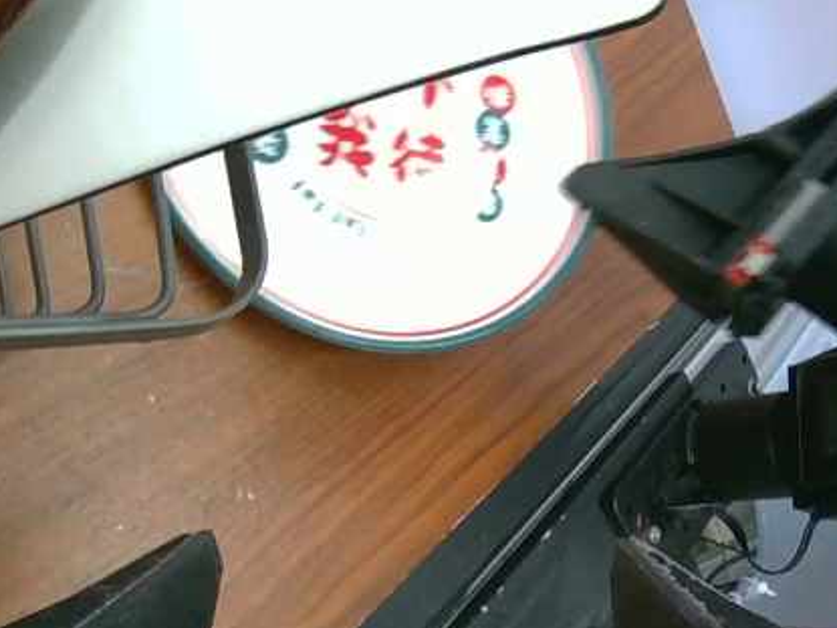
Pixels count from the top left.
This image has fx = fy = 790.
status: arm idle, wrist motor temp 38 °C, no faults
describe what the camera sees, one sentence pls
A round white plate with a teal rim and red and teal markings sits on a wooden surface, with a grey wire rack and a flat white item at the upper left and black robot parts at the right.

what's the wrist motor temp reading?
38 °C

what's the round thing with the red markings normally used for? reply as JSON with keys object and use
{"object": "plate", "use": "serving or holding food"}

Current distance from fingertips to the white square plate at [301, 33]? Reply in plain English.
Something like 9.0cm.

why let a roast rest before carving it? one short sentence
Resting helps the meat hold on to its juices when it's cut.

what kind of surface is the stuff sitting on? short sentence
It's sitting on a brown wood-grain tabletop.

